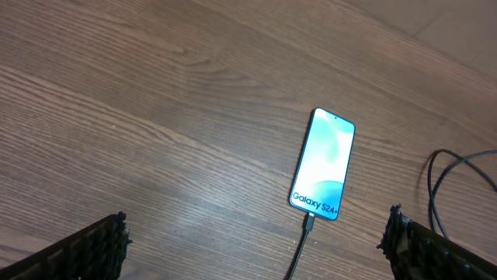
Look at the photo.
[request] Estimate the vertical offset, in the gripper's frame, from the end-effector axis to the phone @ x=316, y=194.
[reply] down 15.0 cm
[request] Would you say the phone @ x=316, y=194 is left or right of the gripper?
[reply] right
